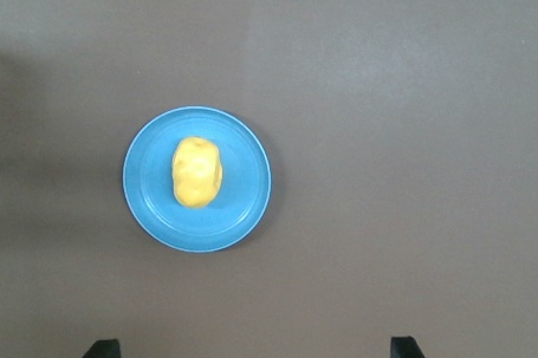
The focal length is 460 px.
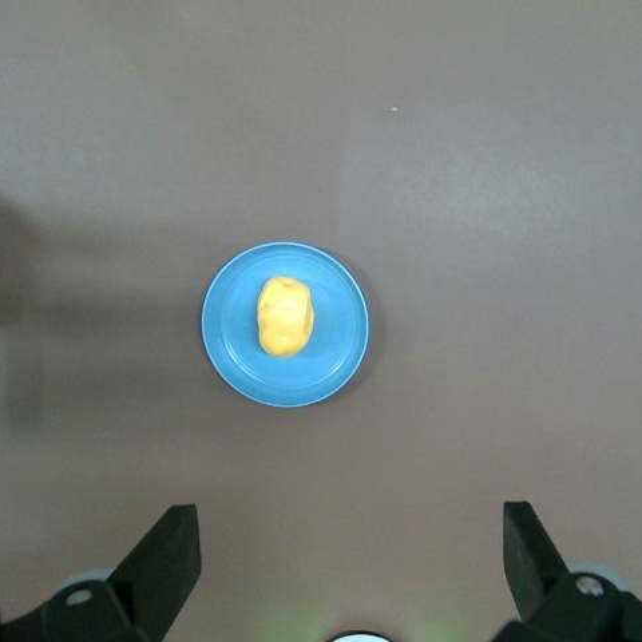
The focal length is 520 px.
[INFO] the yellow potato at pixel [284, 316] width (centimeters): 6
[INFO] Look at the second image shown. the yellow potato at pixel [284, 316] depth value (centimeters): 58
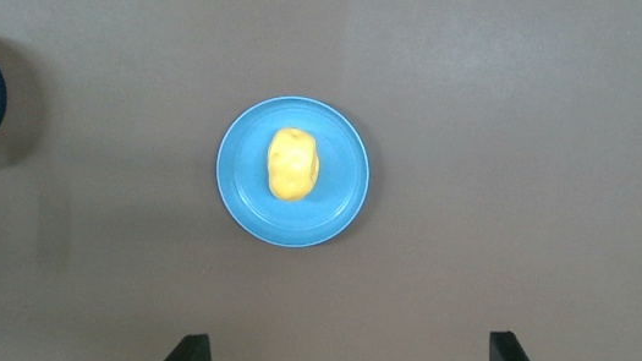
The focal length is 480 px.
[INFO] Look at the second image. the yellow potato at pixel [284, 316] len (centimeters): 9
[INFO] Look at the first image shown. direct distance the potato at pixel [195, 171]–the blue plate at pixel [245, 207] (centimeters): 9
